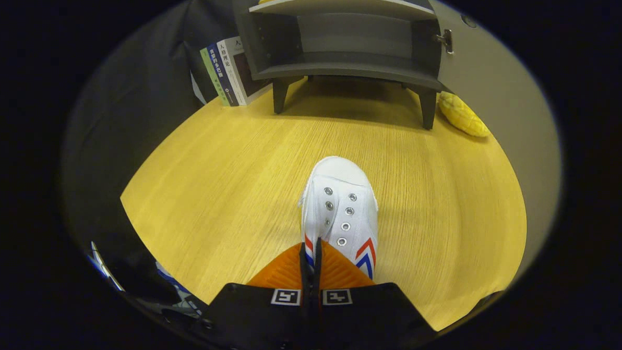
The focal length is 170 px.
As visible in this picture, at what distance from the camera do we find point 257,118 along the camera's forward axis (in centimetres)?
36.9

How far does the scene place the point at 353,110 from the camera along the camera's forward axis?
34.2 centimetres

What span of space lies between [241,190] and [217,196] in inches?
1.90

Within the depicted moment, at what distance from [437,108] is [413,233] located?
393mm

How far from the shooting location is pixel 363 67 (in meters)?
0.21

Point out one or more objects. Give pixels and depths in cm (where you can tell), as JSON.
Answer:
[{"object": "shoe cabinet", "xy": [341, 45]}, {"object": "wooden tabletop", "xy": [210, 180], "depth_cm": 27.7}, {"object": "white canvas shoe", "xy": [341, 201], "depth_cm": 15.6}, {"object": "yellow plush toy", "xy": [463, 115]}]

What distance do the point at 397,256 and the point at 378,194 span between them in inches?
3.96

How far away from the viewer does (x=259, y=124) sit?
0.35 meters

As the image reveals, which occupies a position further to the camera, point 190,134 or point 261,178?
point 190,134

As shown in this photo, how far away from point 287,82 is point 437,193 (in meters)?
0.37

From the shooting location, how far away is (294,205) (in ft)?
0.75

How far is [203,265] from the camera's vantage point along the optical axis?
7.26 inches

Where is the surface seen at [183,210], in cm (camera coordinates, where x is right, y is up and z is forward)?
(-23.6, -7.4, 24.7)

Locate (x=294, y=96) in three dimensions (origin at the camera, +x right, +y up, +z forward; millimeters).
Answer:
(-46, 241, 414)

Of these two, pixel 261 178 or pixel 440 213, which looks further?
pixel 261 178

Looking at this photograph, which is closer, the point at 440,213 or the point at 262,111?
the point at 440,213

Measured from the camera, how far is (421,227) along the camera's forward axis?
0.593 feet

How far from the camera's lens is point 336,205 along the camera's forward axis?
154 mm
